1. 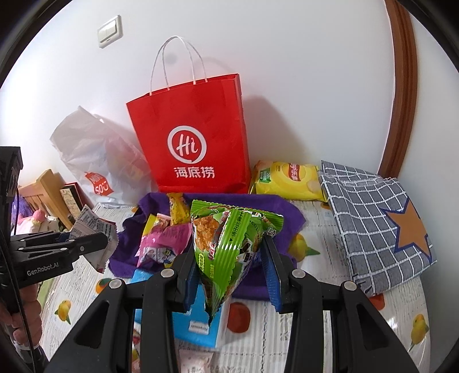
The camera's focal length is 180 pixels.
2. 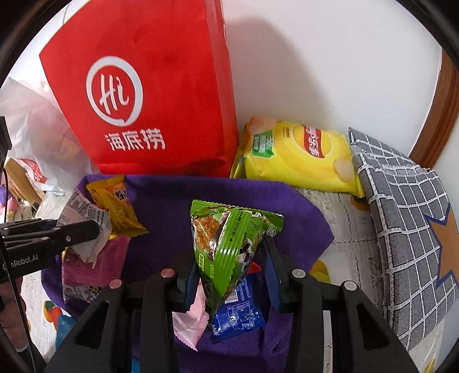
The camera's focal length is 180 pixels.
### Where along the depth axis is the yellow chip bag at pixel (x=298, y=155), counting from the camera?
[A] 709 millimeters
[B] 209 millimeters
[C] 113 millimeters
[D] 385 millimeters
[B] 209 millimeters

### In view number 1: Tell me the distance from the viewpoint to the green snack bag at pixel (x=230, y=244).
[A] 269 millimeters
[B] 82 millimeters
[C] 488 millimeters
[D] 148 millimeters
[B] 82 millimeters

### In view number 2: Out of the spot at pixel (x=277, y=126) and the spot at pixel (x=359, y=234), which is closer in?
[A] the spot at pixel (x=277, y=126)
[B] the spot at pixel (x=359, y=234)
[B] the spot at pixel (x=359, y=234)

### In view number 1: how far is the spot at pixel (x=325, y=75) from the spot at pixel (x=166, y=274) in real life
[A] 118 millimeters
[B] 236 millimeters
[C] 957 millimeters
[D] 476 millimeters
[D] 476 millimeters

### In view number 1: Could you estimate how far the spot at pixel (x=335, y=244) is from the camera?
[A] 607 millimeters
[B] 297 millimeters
[B] 297 millimeters

